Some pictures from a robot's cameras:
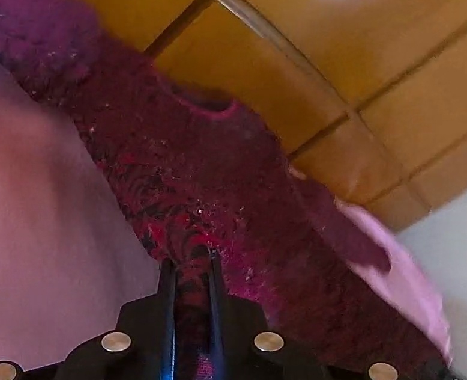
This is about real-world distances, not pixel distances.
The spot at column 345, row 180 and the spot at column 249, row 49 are 50.5 cm apart.
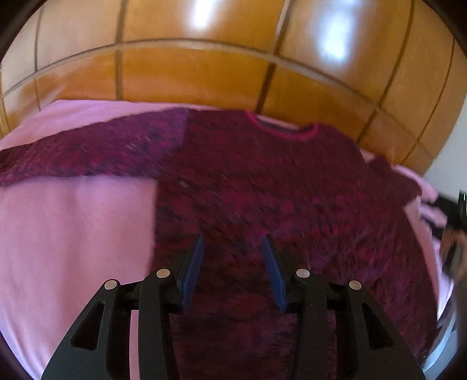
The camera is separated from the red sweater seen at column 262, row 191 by 18.0 cm.
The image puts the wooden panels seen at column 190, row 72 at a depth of 35.7 cm.
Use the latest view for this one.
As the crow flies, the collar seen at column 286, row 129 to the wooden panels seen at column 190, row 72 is 27.3 cm.
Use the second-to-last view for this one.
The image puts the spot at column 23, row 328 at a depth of 17.1 cm.
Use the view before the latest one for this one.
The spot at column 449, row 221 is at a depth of 121.9 cm.
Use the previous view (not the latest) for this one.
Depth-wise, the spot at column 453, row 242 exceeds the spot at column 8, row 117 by 95.7 cm.
